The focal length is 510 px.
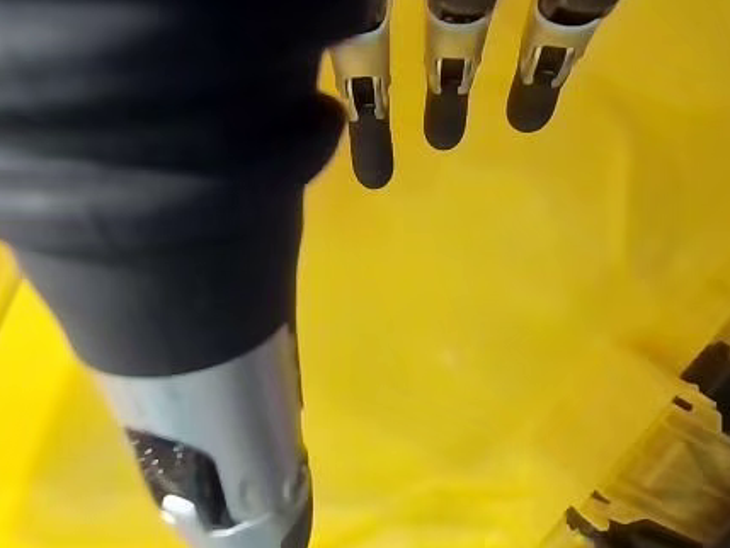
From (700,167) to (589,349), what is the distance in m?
0.100

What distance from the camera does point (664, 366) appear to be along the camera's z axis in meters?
0.262

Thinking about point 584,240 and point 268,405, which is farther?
point 584,240

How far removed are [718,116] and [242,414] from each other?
258 mm

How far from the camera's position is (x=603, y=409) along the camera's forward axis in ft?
0.854

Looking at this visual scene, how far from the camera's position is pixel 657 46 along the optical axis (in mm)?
211

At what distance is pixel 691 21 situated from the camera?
0.687 ft

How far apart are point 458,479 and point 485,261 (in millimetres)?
113

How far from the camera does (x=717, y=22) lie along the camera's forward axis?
21.2cm

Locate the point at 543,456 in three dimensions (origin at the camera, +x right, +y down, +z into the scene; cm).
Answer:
(9.1, 9.4, 26.4)

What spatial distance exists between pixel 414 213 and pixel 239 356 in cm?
14.9

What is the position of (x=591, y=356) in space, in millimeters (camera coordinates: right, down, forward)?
(116, 42, 264)

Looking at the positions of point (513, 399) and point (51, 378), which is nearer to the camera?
point (51, 378)

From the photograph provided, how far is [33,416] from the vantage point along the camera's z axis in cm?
15.5

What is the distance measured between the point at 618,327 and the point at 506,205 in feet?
0.324

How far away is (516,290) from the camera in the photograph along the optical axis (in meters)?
0.239

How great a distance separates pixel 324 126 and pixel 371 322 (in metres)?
0.155

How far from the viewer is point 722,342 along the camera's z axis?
0.856 ft

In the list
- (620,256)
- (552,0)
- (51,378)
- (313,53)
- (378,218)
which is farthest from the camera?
(620,256)

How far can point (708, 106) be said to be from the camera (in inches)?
9.02

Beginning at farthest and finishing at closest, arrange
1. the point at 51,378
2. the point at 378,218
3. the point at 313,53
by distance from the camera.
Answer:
the point at 378,218 > the point at 51,378 > the point at 313,53

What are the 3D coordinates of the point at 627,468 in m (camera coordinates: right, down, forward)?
(0.127, 0.095, 0.251)
